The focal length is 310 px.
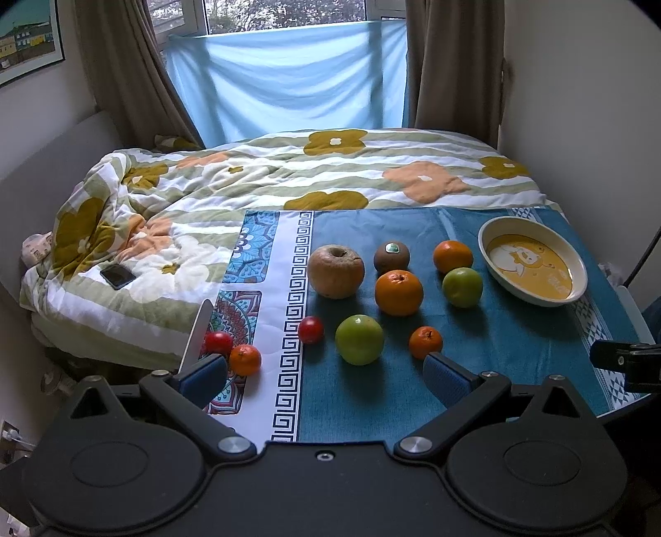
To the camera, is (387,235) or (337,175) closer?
(387,235)

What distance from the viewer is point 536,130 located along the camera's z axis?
1.056m

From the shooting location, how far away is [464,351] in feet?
1.134

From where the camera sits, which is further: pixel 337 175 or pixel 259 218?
pixel 337 175

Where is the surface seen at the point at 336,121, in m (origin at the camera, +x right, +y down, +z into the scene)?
(0.067, -0.965, 1.620)

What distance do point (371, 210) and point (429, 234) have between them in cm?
12.4

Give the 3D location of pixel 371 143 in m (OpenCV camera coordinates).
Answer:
(0.204, -0.632, 1.248)

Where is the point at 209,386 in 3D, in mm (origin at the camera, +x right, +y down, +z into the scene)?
(-50, 43, 121)

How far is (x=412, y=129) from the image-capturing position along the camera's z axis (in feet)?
4.426

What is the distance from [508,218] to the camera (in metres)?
0.476

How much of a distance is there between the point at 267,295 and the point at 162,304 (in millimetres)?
417

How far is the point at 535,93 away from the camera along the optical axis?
0.969 meters

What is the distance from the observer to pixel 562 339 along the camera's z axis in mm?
335

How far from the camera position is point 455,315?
0.384 metres

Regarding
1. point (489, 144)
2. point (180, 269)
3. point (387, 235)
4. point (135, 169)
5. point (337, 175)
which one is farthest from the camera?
point (489, 144)

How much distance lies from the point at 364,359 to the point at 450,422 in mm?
260

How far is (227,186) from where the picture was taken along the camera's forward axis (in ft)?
3.587

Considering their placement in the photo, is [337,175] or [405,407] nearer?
[405,407]

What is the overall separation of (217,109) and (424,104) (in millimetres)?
1181

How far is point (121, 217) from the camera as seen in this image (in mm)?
903

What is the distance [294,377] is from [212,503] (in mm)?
307

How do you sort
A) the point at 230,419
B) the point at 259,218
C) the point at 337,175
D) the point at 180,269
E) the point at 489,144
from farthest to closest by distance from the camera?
the point at 489,144
the point at 337,175
the point at 180,269
the point at 259,218
the point at 230,419

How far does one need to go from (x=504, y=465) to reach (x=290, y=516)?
0.044m
